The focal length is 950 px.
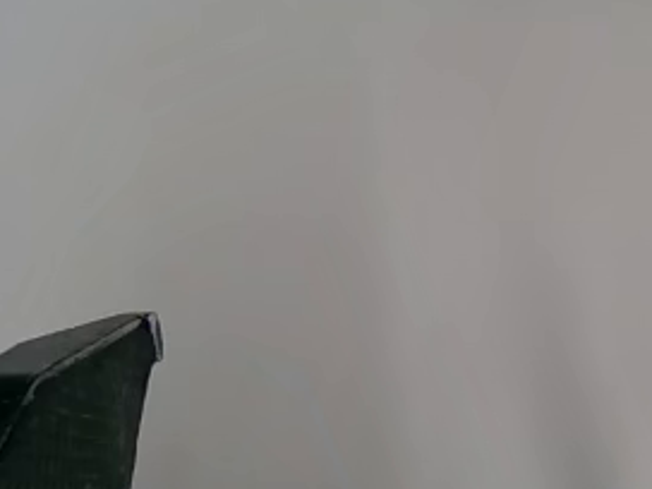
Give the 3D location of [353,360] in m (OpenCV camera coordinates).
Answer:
(0.006, 0.024, 0.194)

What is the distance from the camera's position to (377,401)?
0.613ft

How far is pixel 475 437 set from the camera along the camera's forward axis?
178 millimetres

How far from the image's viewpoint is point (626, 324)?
0.609 ft

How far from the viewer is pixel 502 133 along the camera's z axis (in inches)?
8.87

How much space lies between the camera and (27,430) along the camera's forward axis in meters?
0.07

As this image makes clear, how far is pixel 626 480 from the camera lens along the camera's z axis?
0.17 m

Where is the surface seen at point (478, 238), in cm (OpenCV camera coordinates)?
(3.4, -0.1, 20.7)

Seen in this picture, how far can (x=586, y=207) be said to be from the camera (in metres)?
0.21

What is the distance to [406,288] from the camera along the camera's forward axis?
20.2cm

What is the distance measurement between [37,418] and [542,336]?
0.13 metres

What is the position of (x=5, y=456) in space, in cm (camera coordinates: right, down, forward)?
(-2.3, 1.5, 7.0)

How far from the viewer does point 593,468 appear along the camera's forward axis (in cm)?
16.9
